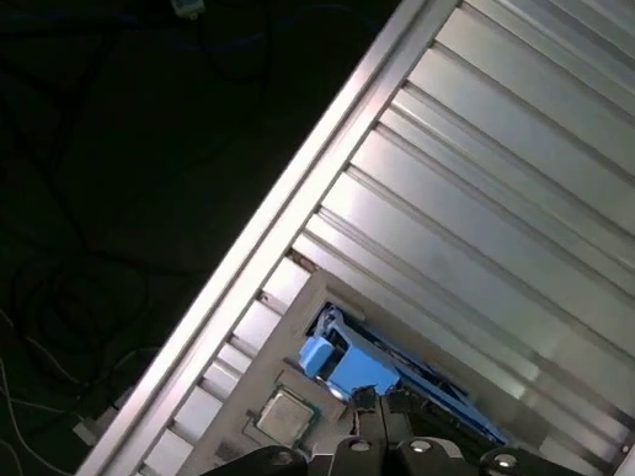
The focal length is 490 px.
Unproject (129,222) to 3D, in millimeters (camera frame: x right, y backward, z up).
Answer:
(-456, -1206, 39)

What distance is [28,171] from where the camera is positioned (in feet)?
3.971

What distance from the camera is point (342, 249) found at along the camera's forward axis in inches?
14.72

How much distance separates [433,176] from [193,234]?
3.011 ft

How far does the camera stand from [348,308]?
1.175 feet

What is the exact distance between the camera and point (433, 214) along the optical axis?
37.3 centimetres

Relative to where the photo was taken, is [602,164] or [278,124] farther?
[278,124]

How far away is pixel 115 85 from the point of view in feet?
3.963

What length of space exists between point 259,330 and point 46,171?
1.063 m

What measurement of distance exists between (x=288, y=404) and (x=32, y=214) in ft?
3.629

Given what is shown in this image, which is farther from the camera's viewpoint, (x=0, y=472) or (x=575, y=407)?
(x=0, y=472)

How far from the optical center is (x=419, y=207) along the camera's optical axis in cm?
37.3

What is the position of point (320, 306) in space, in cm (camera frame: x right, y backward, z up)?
(0.2, -33.1, -4.7)

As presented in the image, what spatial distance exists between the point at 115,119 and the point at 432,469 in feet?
4.161

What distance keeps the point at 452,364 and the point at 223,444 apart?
180 mm

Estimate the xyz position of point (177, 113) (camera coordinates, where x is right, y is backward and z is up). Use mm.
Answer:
(-342, -1209, 305)

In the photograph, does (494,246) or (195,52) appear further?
(195,52)

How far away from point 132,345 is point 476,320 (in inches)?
40.62

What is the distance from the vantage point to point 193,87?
121.1cm

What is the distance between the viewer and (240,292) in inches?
14.73

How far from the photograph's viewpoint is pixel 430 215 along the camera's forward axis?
37.3 cm
